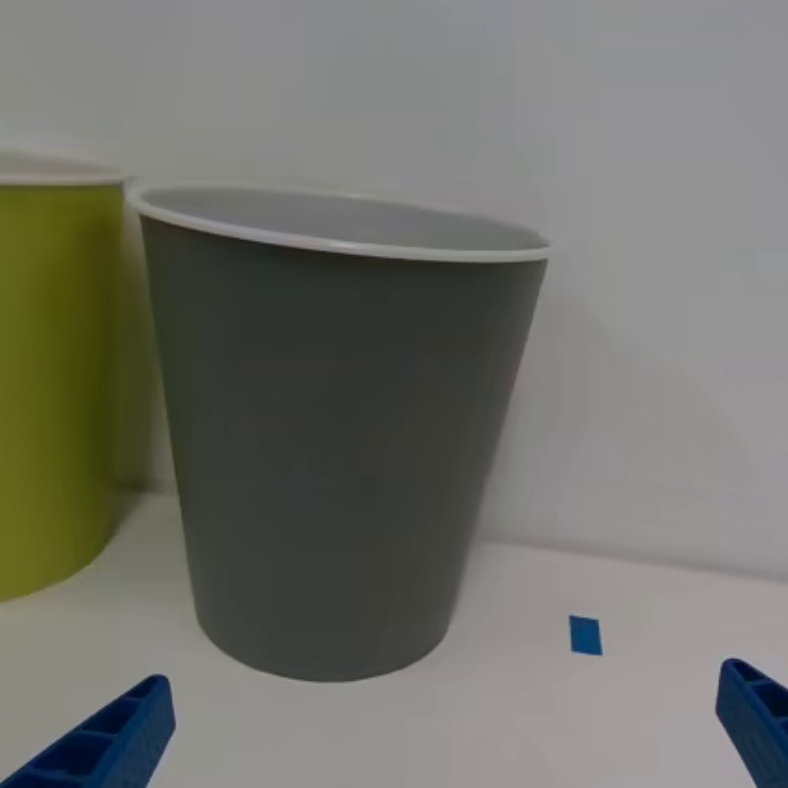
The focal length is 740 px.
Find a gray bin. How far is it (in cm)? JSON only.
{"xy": [335, 420], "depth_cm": 31.4}
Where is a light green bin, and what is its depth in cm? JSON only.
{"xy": [60, 240], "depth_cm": 35.0}
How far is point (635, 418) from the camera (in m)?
0.513
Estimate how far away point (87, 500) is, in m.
0.438
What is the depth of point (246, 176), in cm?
46.1
